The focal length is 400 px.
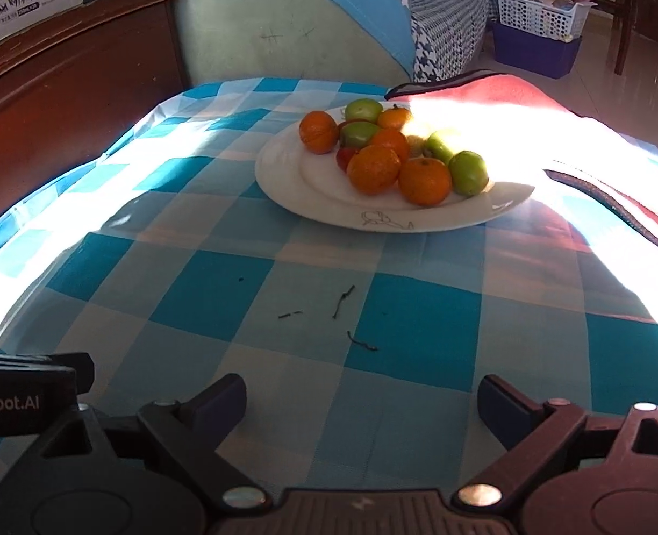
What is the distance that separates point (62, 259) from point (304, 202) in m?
0.192

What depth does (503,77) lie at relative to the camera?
338mm

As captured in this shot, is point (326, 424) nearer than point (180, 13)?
Yes

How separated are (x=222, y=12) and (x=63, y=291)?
40.4 centimetres

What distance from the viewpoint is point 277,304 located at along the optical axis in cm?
19.8

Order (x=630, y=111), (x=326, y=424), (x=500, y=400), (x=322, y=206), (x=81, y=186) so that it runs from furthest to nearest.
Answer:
1. (x=630, y=111)
2. (x=81, y=186)
3. (x=322, y=206)
4. (x=326, y=424)
5. (x=500, y=400)

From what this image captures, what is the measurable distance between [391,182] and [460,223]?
2.09 inches

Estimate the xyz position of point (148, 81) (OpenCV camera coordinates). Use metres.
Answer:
(-0.237, -0.241, 0.441)

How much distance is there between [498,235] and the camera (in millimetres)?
219

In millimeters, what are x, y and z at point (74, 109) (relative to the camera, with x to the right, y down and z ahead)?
(-280, -174, 348)

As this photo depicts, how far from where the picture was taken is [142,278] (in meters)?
0.227

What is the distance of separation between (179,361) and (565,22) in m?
1.762

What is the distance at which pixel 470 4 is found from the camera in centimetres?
102.9

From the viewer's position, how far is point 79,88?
0.345 metres

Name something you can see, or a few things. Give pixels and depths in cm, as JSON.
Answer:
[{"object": "red cloth", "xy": [494, 91], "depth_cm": 33.7}, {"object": "table", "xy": [313, 268], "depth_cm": 21.3}, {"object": "plate", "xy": [286, 183], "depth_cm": 26.2}]

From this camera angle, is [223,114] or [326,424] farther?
[223,114]

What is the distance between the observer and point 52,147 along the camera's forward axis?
0.334 meters

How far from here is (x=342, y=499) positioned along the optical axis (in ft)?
0.179
